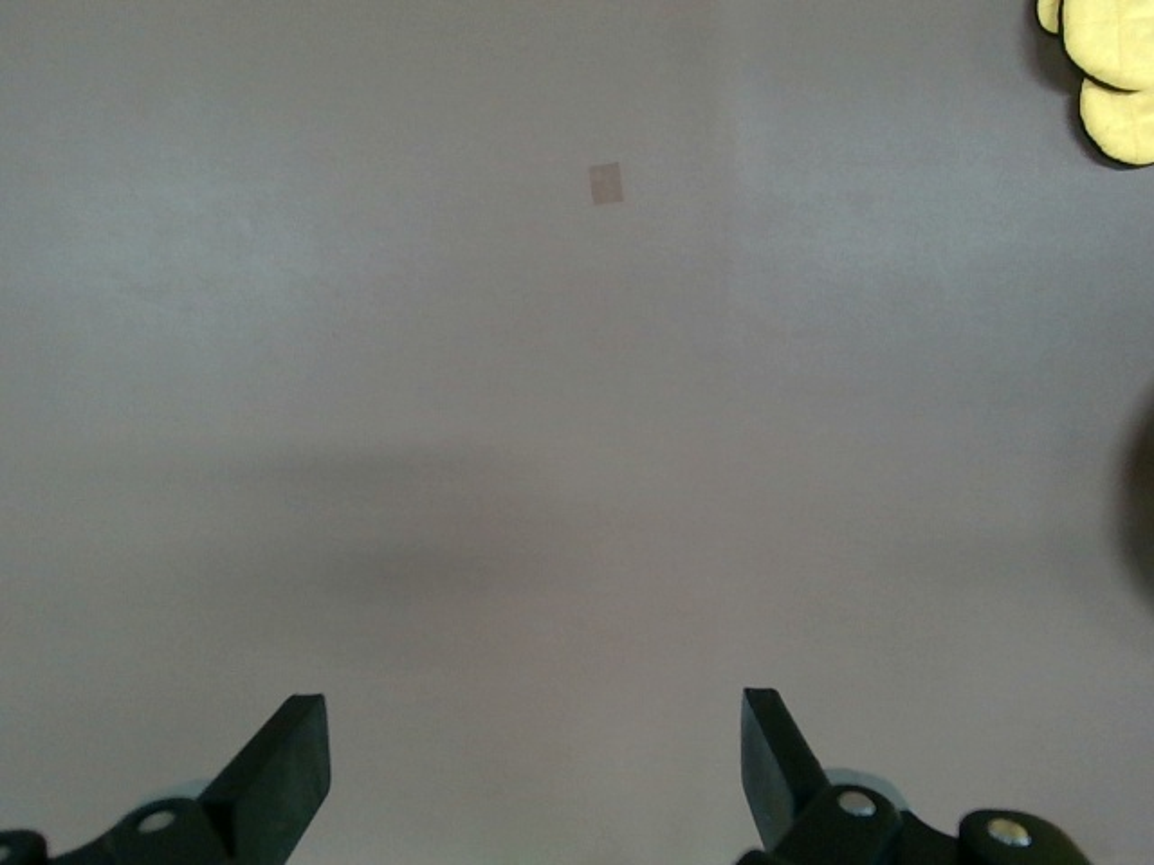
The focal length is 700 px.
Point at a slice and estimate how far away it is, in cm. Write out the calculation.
Location: (1115, 118)
Opposite edges: (1117, 91), (1117, 159)
Size in the image = 159 - 91 = 68 px
Physical size ≈ 4.7 cm
Depth = focal length · physical size / size in the image = 700 · 4.7 / 68 = 48.4 cm
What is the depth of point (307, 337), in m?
0.578
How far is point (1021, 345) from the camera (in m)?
0.541
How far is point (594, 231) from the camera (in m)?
0.549
